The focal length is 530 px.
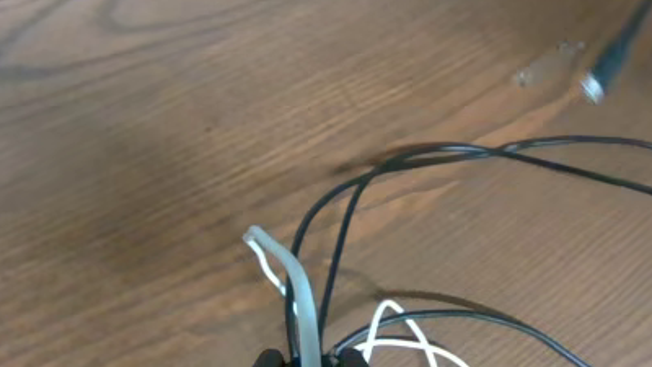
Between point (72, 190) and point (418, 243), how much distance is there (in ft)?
0.758

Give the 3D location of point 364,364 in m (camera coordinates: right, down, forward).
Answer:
(0.006, 0.029, 0.085)

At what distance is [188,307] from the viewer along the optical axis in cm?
32.0

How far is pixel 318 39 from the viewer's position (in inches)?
16.46

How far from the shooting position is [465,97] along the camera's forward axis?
416mm

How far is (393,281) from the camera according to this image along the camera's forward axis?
0.346 metres

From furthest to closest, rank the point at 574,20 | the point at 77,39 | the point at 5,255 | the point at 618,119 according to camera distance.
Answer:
1. the point at 574,20
2. the point at 618,119
3. the point at 77,39
4. the point at 5,255

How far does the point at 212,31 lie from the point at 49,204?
0.573 ft

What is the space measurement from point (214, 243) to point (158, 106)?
0.361ft

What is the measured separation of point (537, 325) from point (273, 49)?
27.2 cm

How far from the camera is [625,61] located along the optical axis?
1.493 feet

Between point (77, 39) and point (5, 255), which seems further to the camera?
point (77, 39)

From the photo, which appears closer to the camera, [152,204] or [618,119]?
[152,204]

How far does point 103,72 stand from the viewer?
1.244 ft

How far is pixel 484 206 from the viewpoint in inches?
14.89

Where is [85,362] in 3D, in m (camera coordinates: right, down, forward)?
(-0.139, 0.103, 0.299)

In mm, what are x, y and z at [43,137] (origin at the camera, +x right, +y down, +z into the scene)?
(-192, -31, 352)

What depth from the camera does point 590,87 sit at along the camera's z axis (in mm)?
438

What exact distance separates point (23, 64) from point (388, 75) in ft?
0.880

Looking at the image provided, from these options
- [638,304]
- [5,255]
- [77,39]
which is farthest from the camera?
[77,39]

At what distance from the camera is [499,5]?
1.513 ft

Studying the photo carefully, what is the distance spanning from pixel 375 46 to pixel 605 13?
0.219 meters

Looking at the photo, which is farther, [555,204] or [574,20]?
[574,20]
